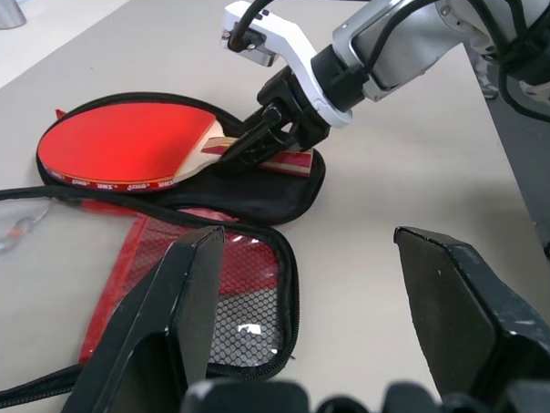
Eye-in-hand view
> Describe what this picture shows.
A robot arm's gripper is at the handle of a red table tennis paddle lying on an open black and red case, with another gripper's dark jaws in the foreground.
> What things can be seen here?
A red paddle, an open black and red case, a robot arm, dark gripper jaws and a table
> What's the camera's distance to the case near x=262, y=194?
30.7 centimeters
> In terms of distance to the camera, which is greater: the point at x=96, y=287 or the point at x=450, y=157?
the point at x=450, y=157
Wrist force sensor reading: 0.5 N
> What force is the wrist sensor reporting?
0.5 N
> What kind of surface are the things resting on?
They are resting on a plain, light grey tabletop.
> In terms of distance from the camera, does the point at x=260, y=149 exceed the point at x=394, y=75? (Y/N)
Y
